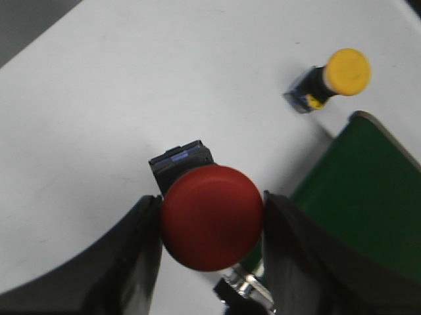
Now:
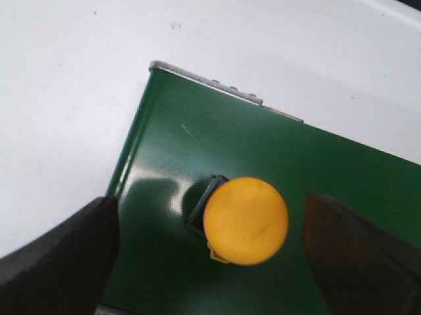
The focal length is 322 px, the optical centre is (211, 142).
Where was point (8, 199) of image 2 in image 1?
hidden
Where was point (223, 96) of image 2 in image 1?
[408, 161]
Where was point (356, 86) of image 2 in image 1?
out of view
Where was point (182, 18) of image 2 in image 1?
hidden
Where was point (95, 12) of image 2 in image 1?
[295, 40]
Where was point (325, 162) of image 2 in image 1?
out of view
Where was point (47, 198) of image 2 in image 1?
hidden
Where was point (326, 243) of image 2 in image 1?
on the gripper
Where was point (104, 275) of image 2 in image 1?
on the gripper
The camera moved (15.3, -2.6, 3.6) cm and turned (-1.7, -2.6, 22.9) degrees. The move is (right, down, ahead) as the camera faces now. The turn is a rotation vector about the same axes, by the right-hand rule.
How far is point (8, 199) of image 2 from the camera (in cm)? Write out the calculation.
In image 1: hidden, so can't triangulate
Estimated depth ≈ 25.7 cm
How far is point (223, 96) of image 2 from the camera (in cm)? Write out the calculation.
In image 1: (408, 161)
Lens distortion: small
Without the rotation = (408, 161) rotated by (1.7, 2.6, -22.9) degrees = (418, 69)
Parallax in x = 418 - 223 = 195 px
Pixels from centre = 418 - 211 = 207 px
Depth = (focal length × move right - pixels from centre × move ahead) / parallax = (322 × 15.3 - 207 × 3.6) / 195 = (4926.6 - 745.2) / 195 = 4181.4 / 195 = 21.4 cm
